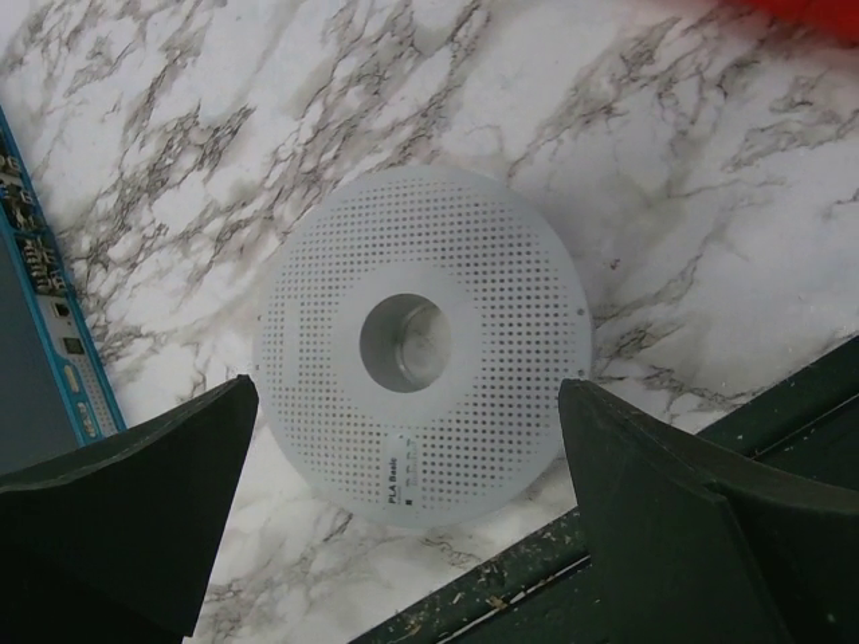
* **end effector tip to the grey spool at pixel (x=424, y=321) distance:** 21.1 cm
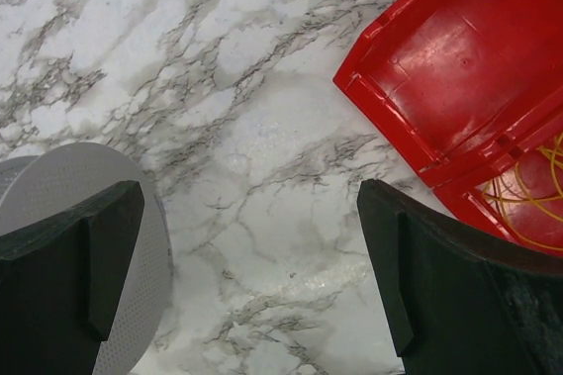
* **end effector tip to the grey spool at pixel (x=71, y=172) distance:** 22.0 cm
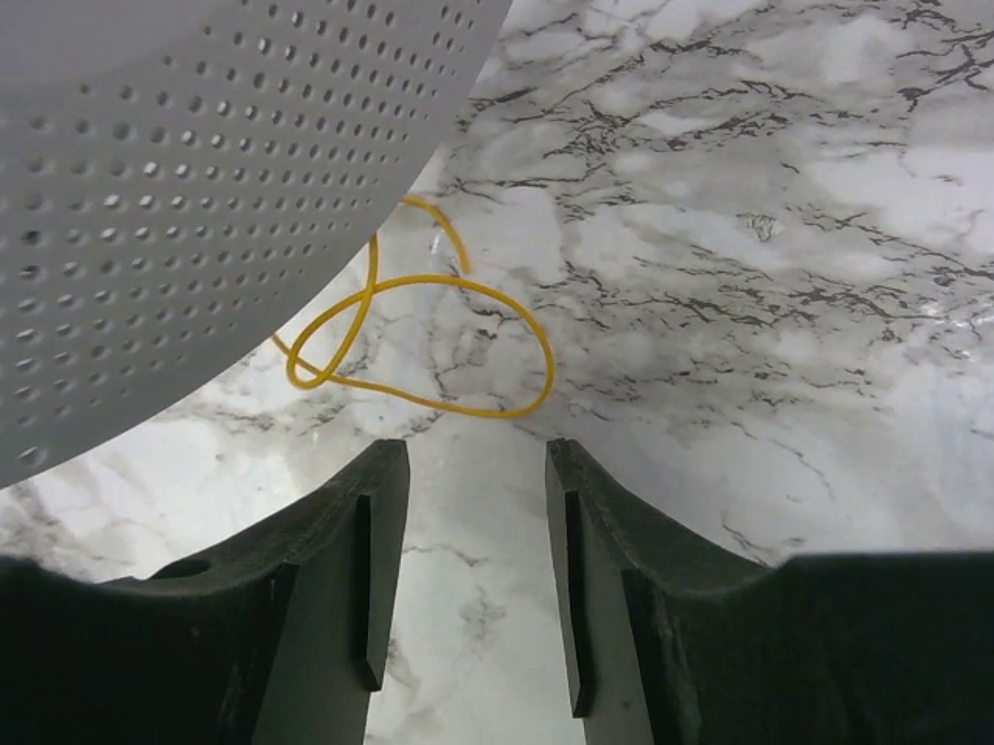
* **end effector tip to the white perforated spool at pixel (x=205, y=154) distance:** 8.9 cm
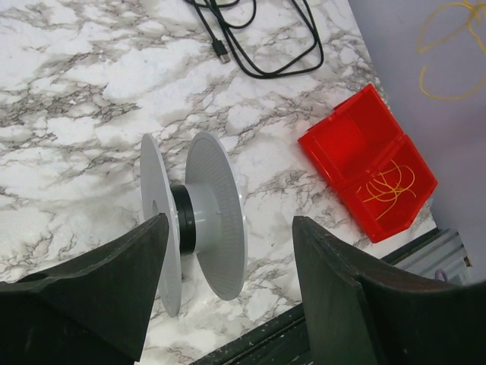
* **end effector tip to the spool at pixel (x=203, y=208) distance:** 17.2 cm
